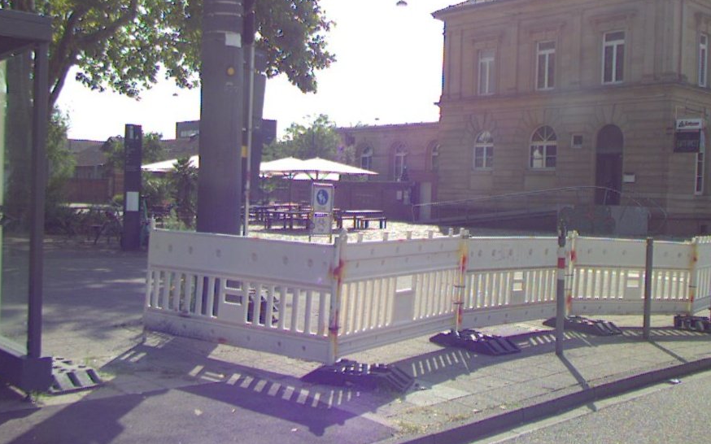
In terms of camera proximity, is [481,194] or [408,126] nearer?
[481,194]

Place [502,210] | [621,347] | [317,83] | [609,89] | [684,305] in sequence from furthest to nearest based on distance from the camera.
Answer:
[502,210] > [609,89] > [317,83] > [684,305] > [621,347]

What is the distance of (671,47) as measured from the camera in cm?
3224

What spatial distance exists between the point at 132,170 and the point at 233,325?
10.5 meters

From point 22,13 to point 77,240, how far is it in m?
16.2

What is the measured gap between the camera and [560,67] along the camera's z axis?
3592 cm

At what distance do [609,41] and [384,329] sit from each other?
99.9ft

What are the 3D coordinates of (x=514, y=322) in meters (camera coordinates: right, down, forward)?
(1.82, 1.11, 9.39)

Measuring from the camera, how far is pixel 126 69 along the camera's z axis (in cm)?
3380

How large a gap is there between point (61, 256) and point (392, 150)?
37806 mm

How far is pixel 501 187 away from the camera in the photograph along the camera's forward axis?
38.2 meters

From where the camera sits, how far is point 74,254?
15.4 metres

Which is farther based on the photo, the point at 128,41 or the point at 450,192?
the point at 450,192

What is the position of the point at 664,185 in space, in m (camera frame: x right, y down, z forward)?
(12.17, -1.42, 32.39)

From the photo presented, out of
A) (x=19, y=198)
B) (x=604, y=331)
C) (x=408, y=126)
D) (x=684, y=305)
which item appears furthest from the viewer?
(x=408, y=126)

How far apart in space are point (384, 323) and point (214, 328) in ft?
4.90

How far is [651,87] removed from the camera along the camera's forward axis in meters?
33.5

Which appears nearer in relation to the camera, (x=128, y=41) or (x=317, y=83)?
(x=317, y=83)

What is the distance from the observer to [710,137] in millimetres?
34885

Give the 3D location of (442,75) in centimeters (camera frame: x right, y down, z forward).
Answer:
(432, -710, 4074)

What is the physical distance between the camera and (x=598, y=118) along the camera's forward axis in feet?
113

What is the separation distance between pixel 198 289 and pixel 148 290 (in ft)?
2.09

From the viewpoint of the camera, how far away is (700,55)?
3366 centimetres
